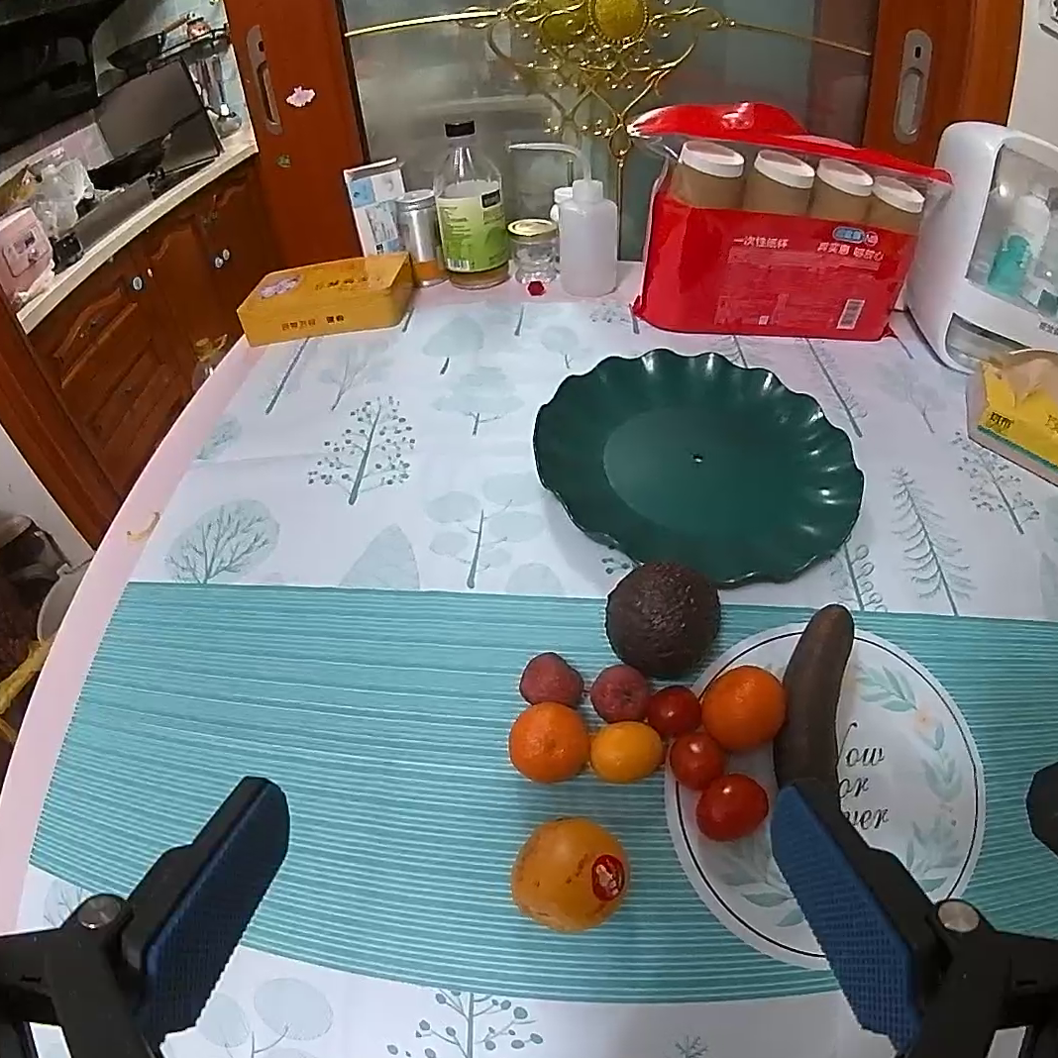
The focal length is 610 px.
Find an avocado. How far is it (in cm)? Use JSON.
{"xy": [663, 619], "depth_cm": 29.9}
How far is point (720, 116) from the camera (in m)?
0.362
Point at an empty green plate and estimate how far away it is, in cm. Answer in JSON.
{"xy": [814, 500], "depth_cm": 39.0}
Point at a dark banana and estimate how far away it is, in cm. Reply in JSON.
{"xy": [814, 703], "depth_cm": 28.6}
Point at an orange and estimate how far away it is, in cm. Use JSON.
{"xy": [572, 874], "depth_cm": 23.0}
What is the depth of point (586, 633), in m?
0.355
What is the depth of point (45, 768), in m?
0.318
